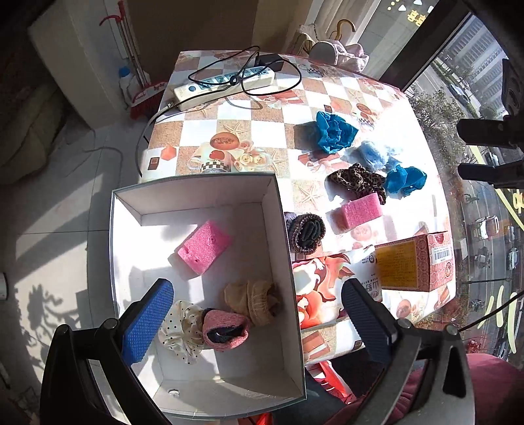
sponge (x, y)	column 205, row 246
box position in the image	column 281, row 229
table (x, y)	column 262, row 118
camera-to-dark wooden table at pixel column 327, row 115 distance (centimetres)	not found
